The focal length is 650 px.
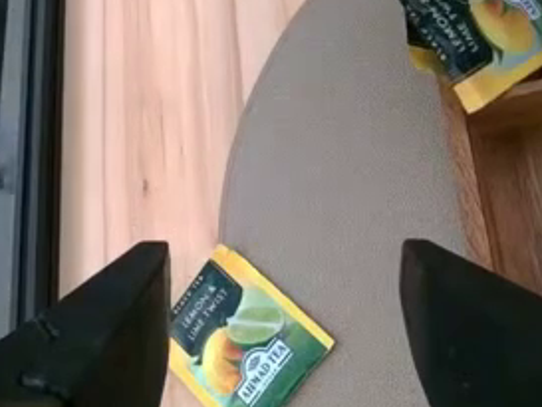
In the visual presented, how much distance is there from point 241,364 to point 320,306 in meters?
0.046

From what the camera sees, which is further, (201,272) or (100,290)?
(201,272)

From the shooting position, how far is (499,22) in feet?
0.800

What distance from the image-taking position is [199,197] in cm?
34.7

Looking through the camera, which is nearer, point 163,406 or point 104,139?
point 163,406

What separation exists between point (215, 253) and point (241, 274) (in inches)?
0.74

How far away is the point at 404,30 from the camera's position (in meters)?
0.317

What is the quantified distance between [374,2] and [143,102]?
5.75 inches

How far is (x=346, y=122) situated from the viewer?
0.319 m

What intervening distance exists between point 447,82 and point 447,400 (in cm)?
17.3

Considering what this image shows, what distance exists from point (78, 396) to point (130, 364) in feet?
0.057

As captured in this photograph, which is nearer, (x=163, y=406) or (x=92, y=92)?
(x=163, y=406)

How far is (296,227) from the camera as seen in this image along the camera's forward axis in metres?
0.318

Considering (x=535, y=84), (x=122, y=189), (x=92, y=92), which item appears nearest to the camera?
(x=535, y=84)

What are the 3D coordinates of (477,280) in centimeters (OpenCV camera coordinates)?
(2.8, 1.0, 8.9)

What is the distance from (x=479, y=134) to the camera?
0.864ft

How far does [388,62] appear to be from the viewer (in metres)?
0.317

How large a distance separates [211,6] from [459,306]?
1.061 feet

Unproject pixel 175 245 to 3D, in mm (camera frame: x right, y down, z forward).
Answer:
(-52, 22, 347)

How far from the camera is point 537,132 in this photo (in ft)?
0.888

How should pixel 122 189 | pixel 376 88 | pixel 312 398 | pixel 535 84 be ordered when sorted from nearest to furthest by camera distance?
pixel 535 84 → pixel 312 398 → pixel 376 88 → pixel 122 189

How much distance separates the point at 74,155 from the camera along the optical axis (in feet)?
1.302

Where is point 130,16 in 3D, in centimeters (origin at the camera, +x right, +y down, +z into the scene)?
(-9.2, -12.1, 40.4)
